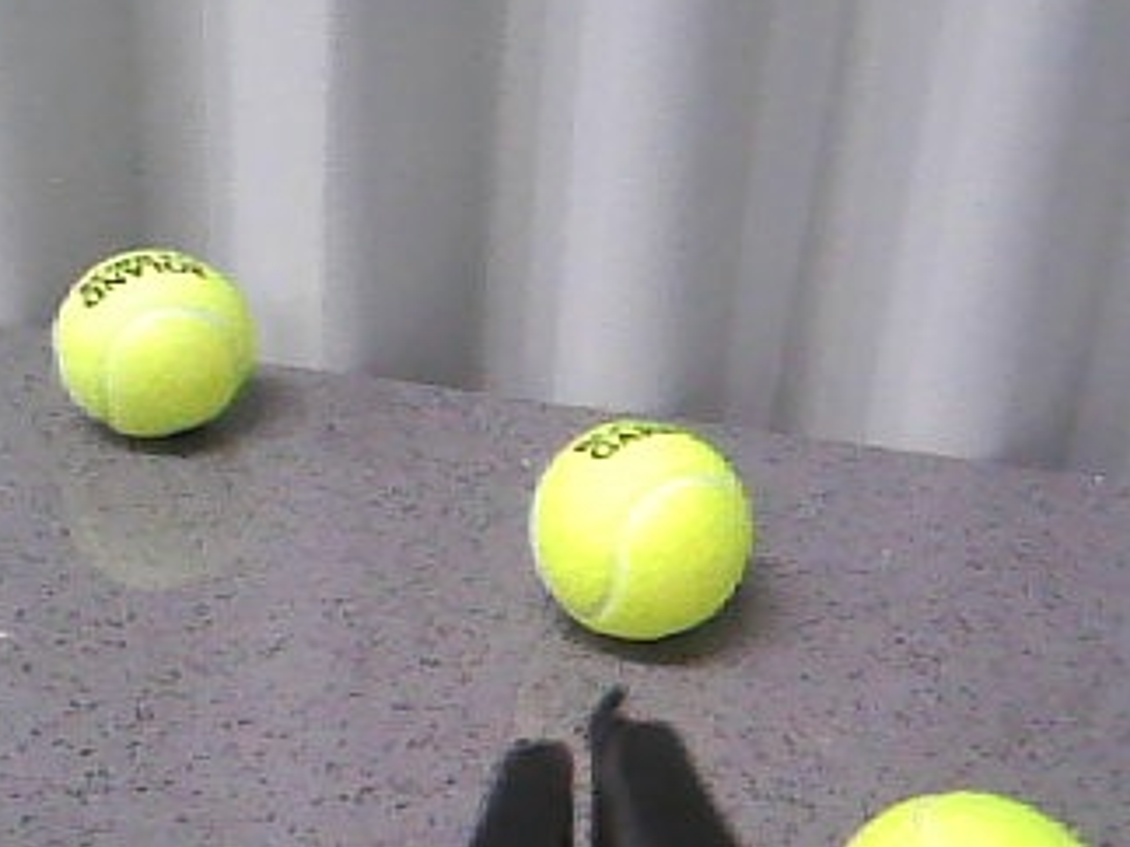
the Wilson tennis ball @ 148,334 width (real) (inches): 3
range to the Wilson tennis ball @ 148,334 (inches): 23
